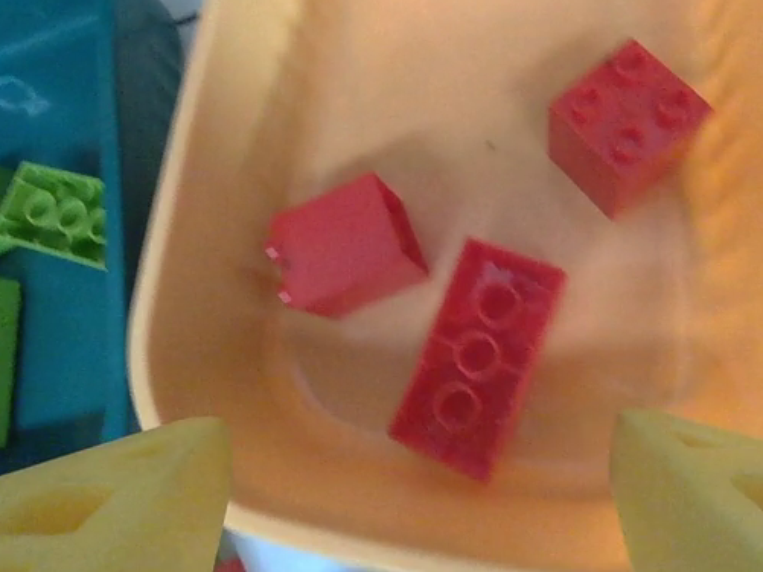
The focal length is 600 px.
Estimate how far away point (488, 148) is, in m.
0.213
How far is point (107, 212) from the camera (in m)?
0.171
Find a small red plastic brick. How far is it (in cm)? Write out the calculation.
Pixel: (462, 400)
Endpoints: (438, 458), (521, 255)
Span in the image = sqrt((521 - 438)**2 + (458 - 255)**2) = 219 px
Actual span ~ 6.3 cm
Distance from the camera = focal length * actual span / span in the image = 600 * 6.3 / 219 = 17.3 cm
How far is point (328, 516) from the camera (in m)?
0.141
